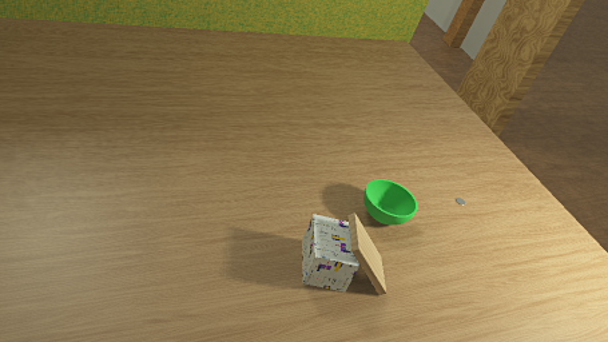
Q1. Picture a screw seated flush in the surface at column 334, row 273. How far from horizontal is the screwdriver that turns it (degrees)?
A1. 0

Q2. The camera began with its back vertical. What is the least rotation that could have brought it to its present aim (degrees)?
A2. 35

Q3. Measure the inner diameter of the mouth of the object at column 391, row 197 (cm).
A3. 9.2

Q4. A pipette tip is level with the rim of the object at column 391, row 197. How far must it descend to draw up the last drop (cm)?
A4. 3.8

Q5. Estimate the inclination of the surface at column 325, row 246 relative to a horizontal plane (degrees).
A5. 0

